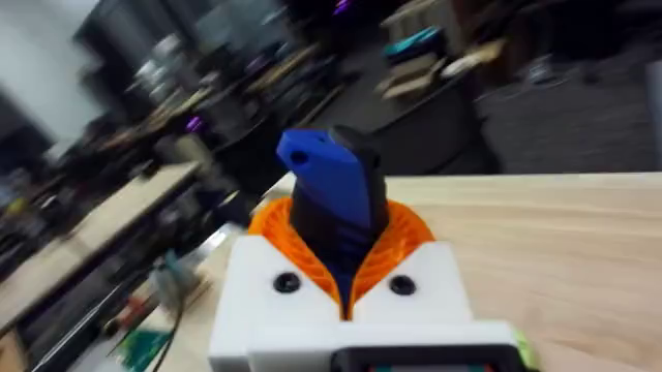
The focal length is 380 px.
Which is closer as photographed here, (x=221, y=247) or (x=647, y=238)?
(x=647, y=238)

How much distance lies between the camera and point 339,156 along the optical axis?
162 mm

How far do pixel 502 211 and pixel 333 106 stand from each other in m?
4.04

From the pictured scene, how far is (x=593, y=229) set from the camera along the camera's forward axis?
0.54 meters

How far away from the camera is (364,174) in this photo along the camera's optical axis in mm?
161

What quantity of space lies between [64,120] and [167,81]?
124.3 centimetres

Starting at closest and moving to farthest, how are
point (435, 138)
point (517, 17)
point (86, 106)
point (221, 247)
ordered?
point (221, 247), point (435, 138), point (517, 17), point (86, 106)

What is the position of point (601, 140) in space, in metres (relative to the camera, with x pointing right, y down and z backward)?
(1.439, -0.219, -2.042)

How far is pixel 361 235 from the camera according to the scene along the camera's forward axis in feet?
0.54

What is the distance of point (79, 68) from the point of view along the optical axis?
14.563 ft

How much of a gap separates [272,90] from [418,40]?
189.7 cm

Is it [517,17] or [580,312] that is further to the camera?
[517,17]

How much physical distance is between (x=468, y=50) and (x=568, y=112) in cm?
131.5

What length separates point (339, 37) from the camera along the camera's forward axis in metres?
5.31

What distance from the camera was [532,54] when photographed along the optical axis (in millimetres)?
3128

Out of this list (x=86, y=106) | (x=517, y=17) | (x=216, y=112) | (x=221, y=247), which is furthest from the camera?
(x=86, y=106)

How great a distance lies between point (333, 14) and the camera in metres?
5.16

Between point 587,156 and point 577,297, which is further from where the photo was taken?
point 587,156

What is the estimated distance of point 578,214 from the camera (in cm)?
57.7

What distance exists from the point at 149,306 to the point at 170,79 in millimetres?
3942

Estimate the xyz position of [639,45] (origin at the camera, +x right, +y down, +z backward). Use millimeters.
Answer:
(2100, -930, -2607)

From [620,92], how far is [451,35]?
5.243 ft

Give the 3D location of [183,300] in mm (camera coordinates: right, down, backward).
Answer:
(-361, 286, -900)
